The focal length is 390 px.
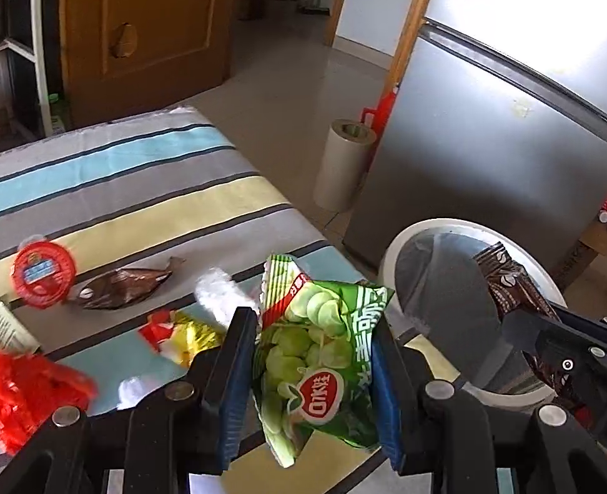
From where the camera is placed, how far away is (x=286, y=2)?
8.786ft

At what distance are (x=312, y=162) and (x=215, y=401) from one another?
1259mm

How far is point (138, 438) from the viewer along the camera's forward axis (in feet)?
0.214

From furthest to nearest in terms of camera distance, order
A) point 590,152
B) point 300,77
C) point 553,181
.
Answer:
point 300,77
point 553,181
point 590,152

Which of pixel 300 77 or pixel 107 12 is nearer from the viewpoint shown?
pixel 107 12

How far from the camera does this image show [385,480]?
190 millimetres

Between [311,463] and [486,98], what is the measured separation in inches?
25.22

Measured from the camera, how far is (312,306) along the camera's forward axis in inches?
4.53

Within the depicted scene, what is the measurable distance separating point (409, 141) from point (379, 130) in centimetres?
40.6

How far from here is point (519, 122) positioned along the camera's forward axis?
58.0 centimetres

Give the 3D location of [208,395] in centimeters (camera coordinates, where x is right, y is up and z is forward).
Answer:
(-2.2, -3.4, 8.2)

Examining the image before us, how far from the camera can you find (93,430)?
0.072 meters

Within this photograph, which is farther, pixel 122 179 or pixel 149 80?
pixel 149 80

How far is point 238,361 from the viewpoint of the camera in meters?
0.097

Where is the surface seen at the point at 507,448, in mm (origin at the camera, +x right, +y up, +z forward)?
(44, -45, 67)

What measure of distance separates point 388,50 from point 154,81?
1559 millimetres

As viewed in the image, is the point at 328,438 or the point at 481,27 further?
the point at 481,27

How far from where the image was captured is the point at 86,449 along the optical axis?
64mm

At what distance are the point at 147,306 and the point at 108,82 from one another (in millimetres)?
1131

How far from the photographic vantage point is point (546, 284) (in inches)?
15.66

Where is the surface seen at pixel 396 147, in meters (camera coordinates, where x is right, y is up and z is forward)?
(0.192, 0.204, 0.759)

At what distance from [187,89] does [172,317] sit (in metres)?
1.417

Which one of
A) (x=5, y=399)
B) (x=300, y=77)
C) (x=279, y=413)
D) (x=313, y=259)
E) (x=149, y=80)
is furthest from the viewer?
(x=300, y=77)
